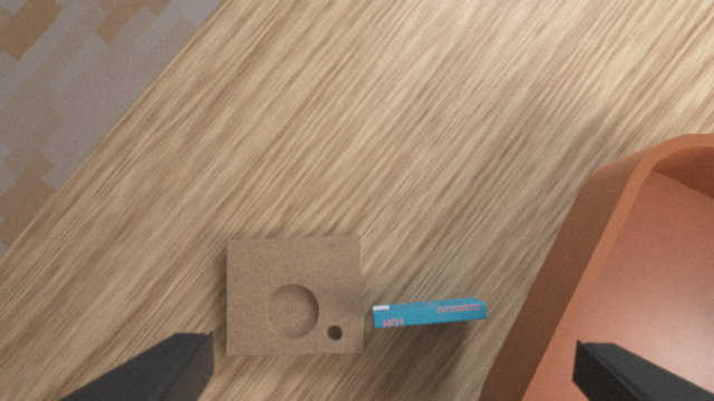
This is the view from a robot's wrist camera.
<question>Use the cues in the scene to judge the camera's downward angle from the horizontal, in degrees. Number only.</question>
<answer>82</answer>
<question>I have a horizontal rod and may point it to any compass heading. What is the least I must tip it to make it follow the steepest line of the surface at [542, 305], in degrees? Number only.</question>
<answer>90</answer>
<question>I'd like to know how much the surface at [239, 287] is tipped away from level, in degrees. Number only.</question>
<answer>0</answer>
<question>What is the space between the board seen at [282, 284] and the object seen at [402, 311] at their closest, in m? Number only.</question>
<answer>0.007</answer>
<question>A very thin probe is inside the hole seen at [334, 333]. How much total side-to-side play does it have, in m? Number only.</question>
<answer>0.011</answer>
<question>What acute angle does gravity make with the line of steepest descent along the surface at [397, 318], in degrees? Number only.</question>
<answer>89</answer>
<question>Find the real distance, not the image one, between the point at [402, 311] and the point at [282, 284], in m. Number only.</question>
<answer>0.084</answer>
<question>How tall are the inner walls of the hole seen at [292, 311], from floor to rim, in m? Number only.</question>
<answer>0.005</answer>
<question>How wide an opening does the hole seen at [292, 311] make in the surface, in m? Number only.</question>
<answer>0.037</answer>
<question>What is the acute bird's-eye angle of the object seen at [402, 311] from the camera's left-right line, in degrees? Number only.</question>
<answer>5</answer>
